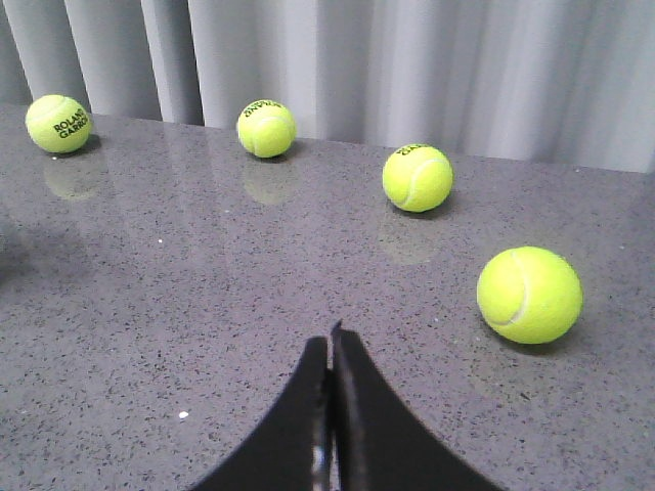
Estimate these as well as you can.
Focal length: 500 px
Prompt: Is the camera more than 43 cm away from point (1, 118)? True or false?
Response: True.

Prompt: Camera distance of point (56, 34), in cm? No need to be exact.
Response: Roughly 70 cm.

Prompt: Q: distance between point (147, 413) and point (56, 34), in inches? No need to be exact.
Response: Around 24 in.

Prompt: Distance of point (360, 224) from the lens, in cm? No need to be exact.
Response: Looks like 48 cm.

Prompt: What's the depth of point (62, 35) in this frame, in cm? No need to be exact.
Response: Looks like 70 cm.

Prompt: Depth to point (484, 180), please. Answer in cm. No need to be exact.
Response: Approximately 56 cm.

